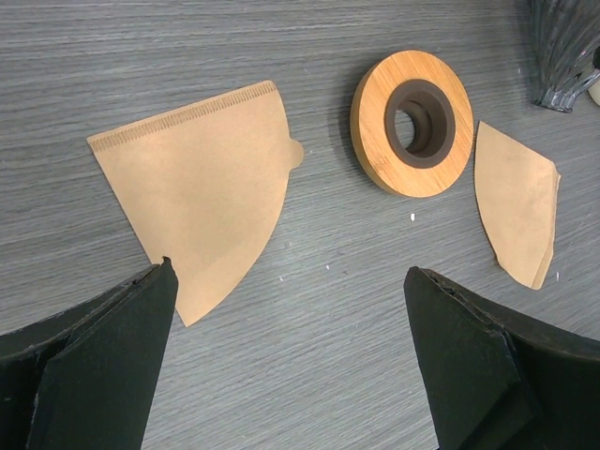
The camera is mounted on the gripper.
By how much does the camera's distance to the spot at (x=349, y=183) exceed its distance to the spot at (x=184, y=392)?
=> Around 4.4 cm deeper.
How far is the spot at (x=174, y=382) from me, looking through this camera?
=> I'd say 23.7 cm.
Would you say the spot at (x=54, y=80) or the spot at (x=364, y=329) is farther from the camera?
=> The spot at (x=364, y=329) sits farther back.
